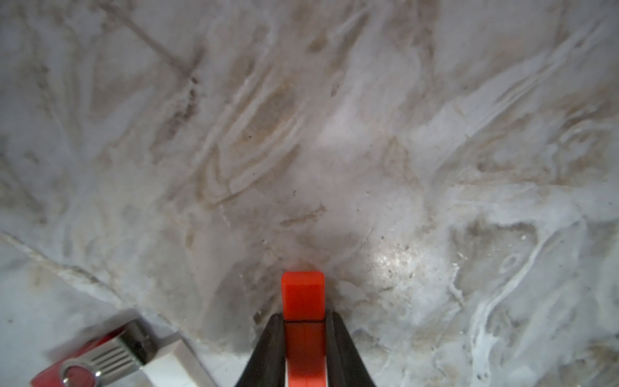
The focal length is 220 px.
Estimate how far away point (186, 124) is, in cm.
7.6
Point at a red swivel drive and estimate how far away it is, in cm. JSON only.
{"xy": [90, 358], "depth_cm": 8.9}
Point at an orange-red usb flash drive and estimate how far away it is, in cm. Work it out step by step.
Position in the image: (303, 294)
Edge pixels: (285, 329), (324, 329)
Size in pixels = 324 - 285 = 39 px
Physical size ≈ 1.5 cm
Distance = focal length × physical size / size in pixels = 220 × 1.5 / 39 = 8.5 cm
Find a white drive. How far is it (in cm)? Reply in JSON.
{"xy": [174, 365], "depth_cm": 9.3}
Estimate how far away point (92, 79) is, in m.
0.073
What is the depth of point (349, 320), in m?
0.094
